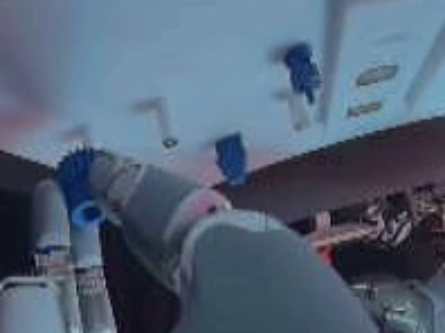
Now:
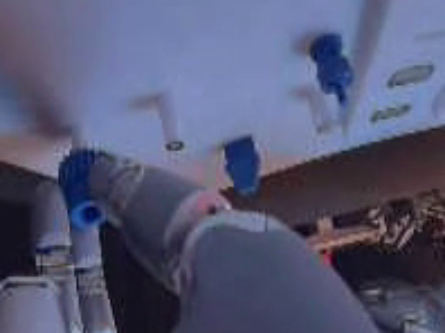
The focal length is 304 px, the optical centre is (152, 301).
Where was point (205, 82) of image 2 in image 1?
[194, 87]
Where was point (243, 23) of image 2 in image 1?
[223, 39]
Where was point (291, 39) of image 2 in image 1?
[265, 49]
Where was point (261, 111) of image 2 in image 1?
[244, 111]
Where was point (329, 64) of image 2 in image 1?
[300, 69]
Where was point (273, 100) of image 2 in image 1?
[254, 101]
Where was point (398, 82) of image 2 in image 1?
[365, 81]
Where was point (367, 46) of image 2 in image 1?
[332, 52]
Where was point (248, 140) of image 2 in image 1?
[236, 137]
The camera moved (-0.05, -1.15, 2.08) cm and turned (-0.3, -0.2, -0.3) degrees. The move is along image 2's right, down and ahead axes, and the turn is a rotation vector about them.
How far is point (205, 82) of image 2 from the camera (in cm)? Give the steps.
In image 1: (194, 87)
Lens distortion: too large to triangulate
Depth by eye: about 10.8 cm
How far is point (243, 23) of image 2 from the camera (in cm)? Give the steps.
In image 1: (223, 39)
Lens distortion: too large to triangulate
Depth by eye: about 8.0 cm
